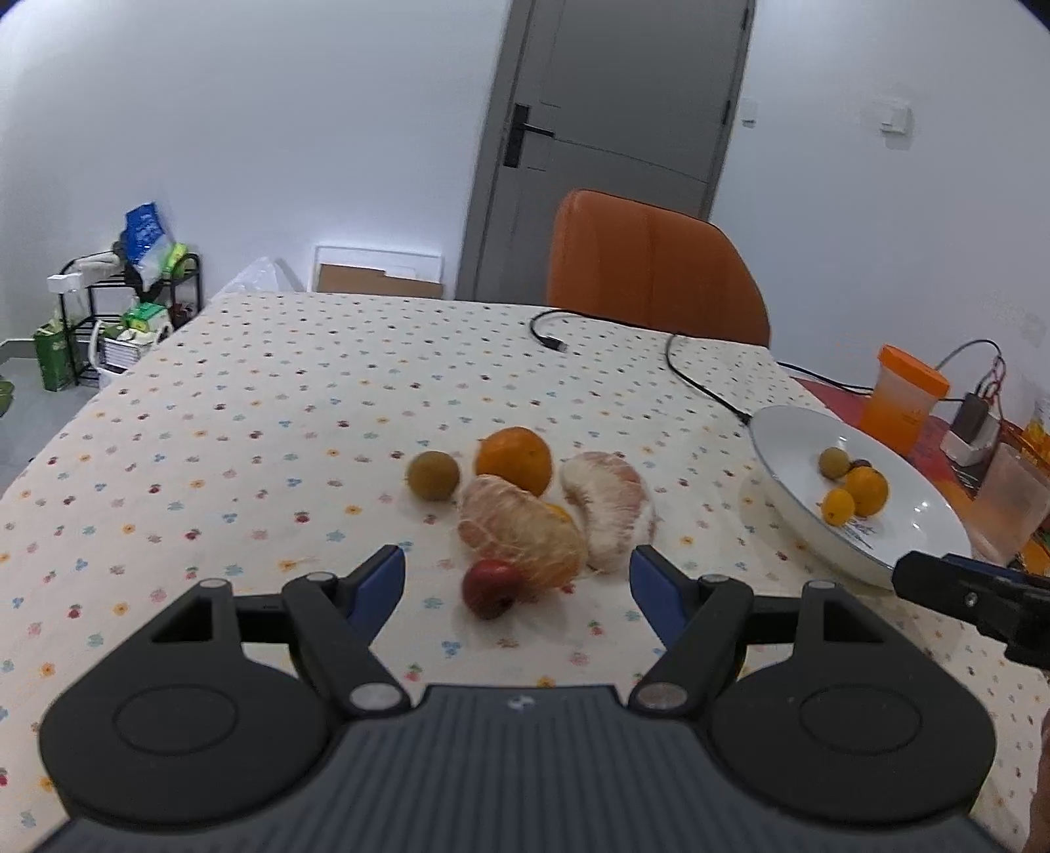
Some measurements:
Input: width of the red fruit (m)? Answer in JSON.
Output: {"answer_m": 0.027}
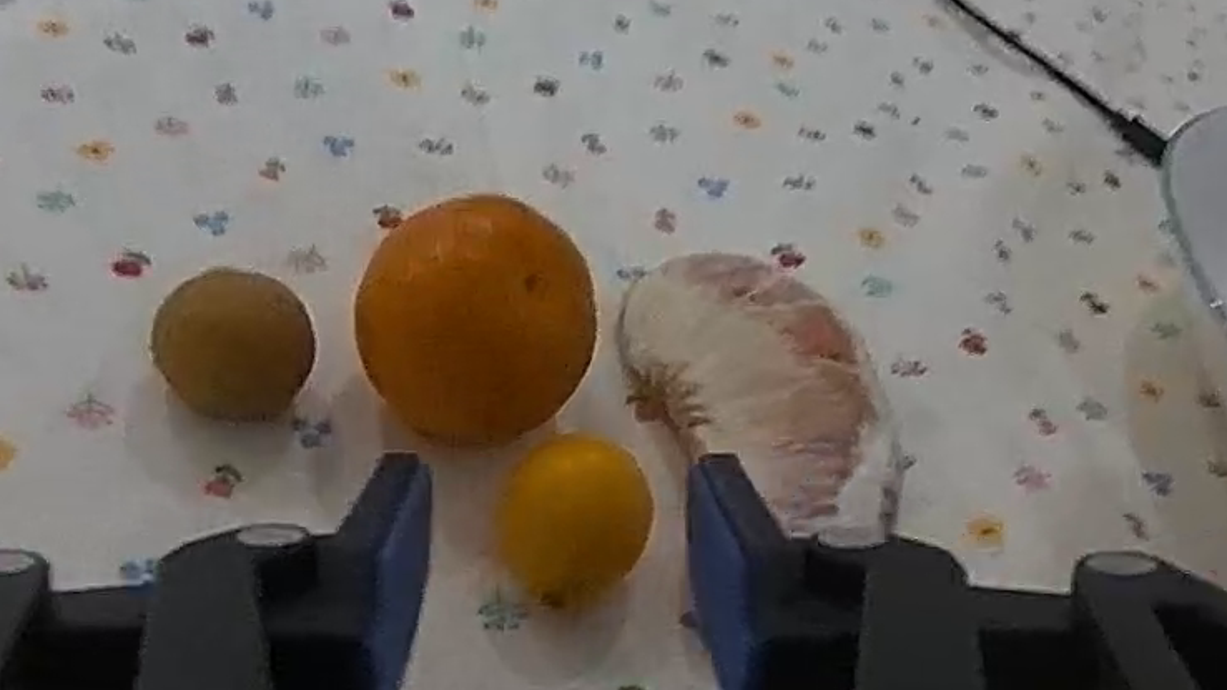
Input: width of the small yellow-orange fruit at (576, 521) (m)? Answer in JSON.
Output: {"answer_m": 0.024}
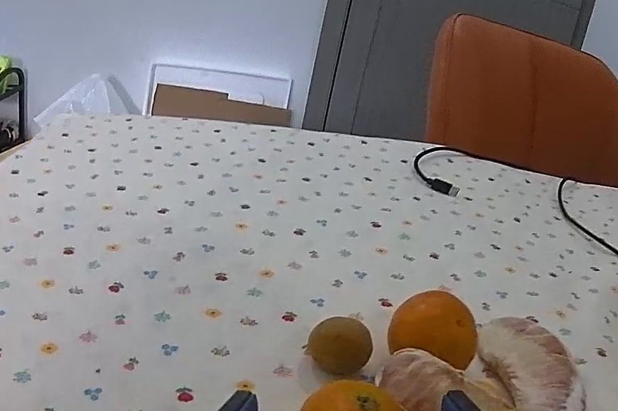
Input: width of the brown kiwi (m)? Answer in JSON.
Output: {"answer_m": 0.028}
